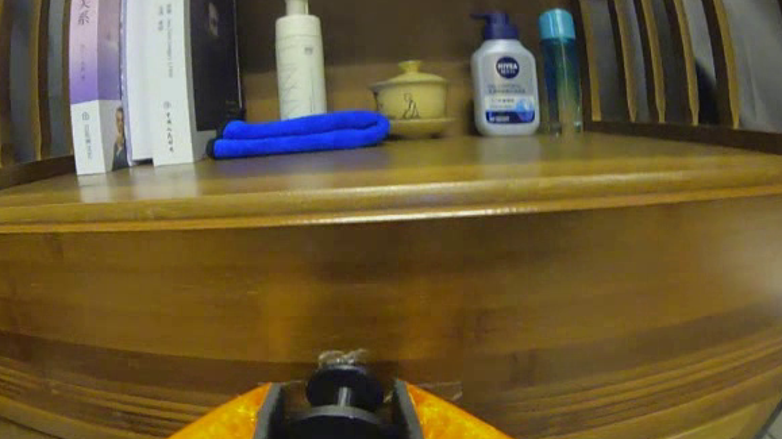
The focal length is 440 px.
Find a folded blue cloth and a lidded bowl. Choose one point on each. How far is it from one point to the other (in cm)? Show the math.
Folded blue cloth: pixel (300, 133), depth ≈ 33.0 cm
Lidded bowl: pixel (412, 99), depth ≈ 38.2 cm
Gap in the image plane ≈ 10.6 cm
Depth gap = 38.2 - 33.0 = 5.2 cm
Distance = √(gap in the image plane² + depth gap²) = √(10.6² + 5.2²) = 11.8 cm
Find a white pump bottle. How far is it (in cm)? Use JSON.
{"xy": [300, 47], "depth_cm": 36.8}
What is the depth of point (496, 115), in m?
0.384
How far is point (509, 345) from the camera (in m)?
0.143
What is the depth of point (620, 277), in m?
0.132
